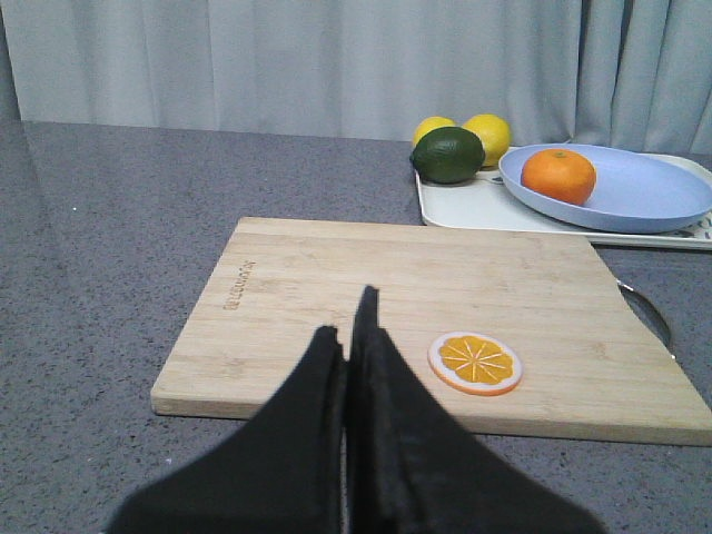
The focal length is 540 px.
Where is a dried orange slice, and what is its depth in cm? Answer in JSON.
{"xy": [473, 362], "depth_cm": 34.5}
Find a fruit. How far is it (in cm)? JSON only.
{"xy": [448, 155], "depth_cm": 62.5}
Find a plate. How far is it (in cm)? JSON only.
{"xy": [643, 195], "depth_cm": 65.1}
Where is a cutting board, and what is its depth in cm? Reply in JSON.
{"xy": [540, 294], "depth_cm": 42.4}
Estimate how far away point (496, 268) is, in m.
0.458
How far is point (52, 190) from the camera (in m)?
0.603
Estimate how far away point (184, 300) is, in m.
0.426
